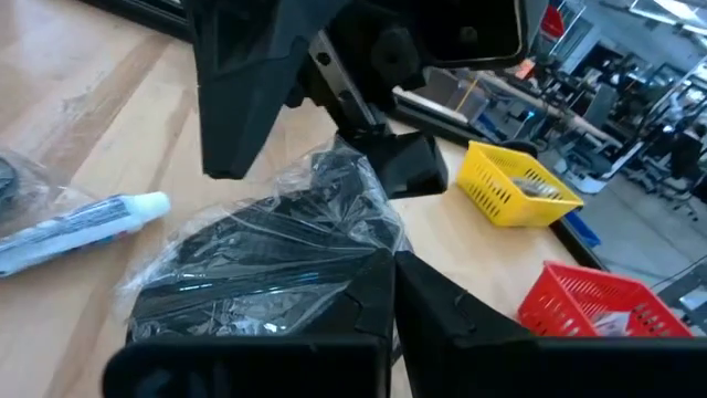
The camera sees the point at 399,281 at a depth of 9 cm.
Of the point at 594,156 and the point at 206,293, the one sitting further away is the point at 594,156.
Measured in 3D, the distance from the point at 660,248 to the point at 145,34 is 403 cm.
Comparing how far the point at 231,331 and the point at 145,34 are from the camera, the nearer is the point at 231,331.
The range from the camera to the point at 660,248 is 312 cm.
